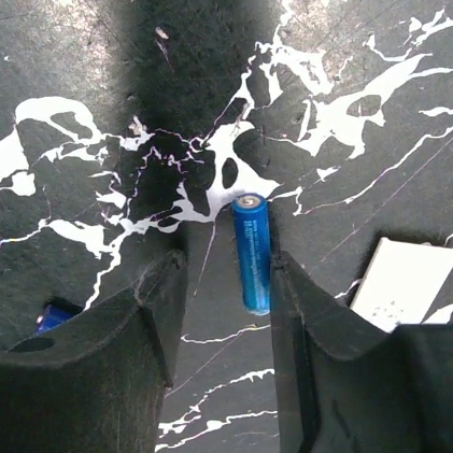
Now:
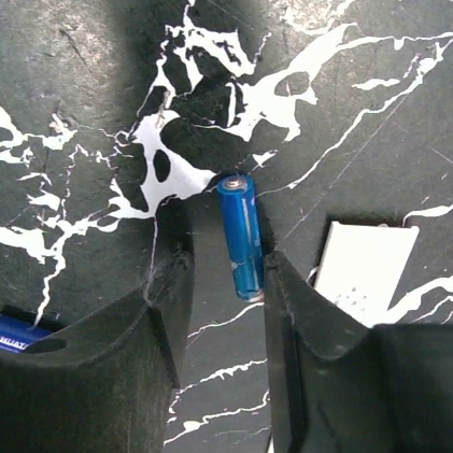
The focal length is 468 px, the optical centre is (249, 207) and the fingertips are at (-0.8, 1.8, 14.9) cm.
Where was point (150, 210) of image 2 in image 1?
[211, 214]
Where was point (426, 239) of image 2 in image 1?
out of view
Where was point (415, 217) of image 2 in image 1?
out of view
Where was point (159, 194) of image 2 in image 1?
[222, 200]
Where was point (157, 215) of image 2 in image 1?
[217, 220]
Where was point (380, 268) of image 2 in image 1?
[418, 284]
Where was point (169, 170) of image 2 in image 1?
[236, 178]
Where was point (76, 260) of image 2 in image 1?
[132, 258]
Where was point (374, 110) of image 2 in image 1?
[436, 135]
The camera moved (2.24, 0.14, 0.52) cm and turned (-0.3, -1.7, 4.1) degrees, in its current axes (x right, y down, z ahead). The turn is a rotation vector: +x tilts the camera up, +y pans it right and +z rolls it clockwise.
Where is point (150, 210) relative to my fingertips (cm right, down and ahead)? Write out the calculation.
Match in image 1: (211, 214)
Lens distortion: small
Corrected for the turn = (211, 214) rotated by (0.3, 1.7, -4.1) degrees = (225, 214)
Disparity in x = 225 − 150 = 75 px
Pixels from centre = 225 − 249 = -24 px
Depth = (focal length × move right − pixels from centre × move ahead) / disparity = (468 × 2.24 − (-24) × 0.52) / 75 = (1048.32 − (-12.48)) / 75 = 1060.8 / 75 = 14.1 cm
Right of the camera = (x − centre x) × depth / focal length = (150 − 249) × 14.1 / 468 = -3.0 cm
Down from the camera = (y − centre y) × depth / focal length = (210 − 207) × 14.1 / 468 = 0.1 cm
Offset = (right, down, depth) − fingertips = (-3.0, 0.1, 14.1) − (-0.8, 1.8, 14.9) = (-2.2, -1.7, -0.8) cm
Would closing now pinch that exact spot? maybe
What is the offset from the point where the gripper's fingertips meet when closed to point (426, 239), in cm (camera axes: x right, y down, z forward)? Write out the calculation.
Match in image 1: out of view, so can't triangulate
Depth by eye ≈ 15.7 cm
Right of the camera = (x − centre x) × depth / focal length = (426 − 249) × 15.7 / 468 = 5.9 cm
Down from the camera = (y − centre y) × depth / focal length = (239 − 207) × 15.7 / 468 = 1.1 cm
Offset = (right, down, depth) − fingertips = (5.9, 1.1, 15.7) − (-0.8, 1.8, 14.9) = (6.7, -0.7, 0.8) cm
Would closing now pinch that exact spot? no
